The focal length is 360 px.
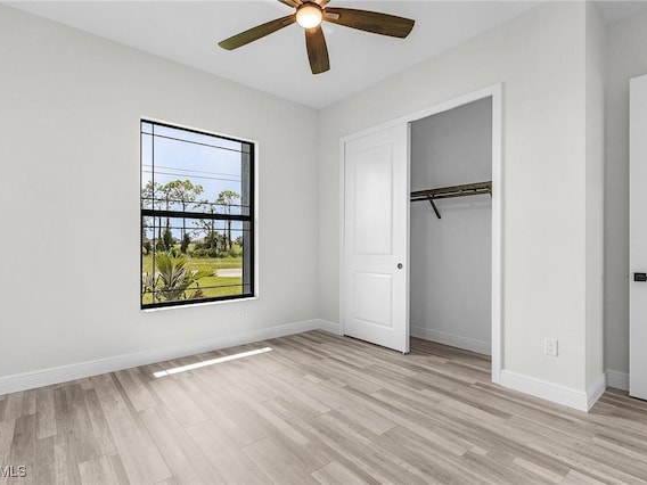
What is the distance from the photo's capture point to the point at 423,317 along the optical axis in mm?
4275

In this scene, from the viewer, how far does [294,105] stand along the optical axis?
4393 mm

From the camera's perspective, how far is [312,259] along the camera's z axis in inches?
180

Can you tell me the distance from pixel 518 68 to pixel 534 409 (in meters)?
2.48

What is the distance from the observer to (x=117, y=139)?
305 centimetres

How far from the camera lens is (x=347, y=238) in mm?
4258

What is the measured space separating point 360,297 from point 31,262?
3059 mm

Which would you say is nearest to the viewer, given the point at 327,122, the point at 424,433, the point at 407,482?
the point at 407,482

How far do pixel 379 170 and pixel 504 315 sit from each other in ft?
6.19

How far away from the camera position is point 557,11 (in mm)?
2586

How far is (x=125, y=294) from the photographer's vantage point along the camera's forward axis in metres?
3.09

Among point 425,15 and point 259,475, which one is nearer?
point 259,475

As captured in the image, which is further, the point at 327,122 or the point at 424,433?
the point at 327,122

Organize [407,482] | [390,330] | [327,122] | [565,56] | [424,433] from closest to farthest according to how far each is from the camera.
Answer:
[407,482] → [424,433] → [565,56] → [390,330] → [327,122]

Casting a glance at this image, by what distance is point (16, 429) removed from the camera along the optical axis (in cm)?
206

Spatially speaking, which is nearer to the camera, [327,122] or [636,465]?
[636,465]

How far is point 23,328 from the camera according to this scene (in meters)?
2.61

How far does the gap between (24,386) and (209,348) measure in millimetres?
1466

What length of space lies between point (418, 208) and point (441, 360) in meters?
1.75

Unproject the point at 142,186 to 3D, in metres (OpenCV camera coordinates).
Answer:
(-1.71, -0.53, 3.32)

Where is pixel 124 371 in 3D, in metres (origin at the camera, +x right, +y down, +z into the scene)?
(-1.71, 1.11, 3.01)

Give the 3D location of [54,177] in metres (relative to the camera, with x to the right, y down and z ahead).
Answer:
(-2.11, -0.51, 2.73)

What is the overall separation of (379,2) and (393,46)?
2.00 ft
